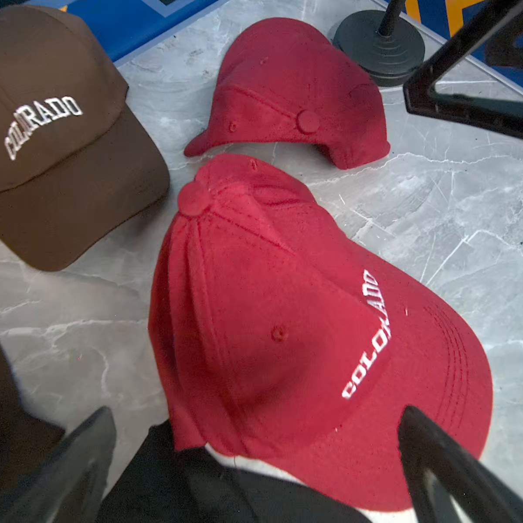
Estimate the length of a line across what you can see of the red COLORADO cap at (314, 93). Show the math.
Real size ≈ 13.7 cm
Opposite edges: (216, 85), (381, 99)
Apparent size = sqrt((381 - 216)^2 + (99 - 85)^2) = 166 px
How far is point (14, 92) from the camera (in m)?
0.227
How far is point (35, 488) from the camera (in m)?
0.064
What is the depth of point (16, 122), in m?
0.233
